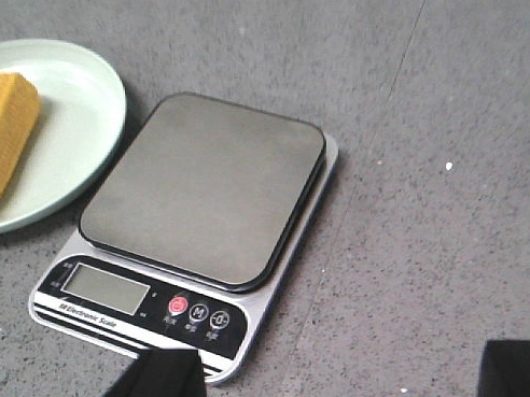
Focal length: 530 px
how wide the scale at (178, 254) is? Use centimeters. 14.2
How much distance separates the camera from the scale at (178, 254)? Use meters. 0.339
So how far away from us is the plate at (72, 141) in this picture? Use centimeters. 43.0
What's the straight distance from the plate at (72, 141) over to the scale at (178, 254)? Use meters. 0.168
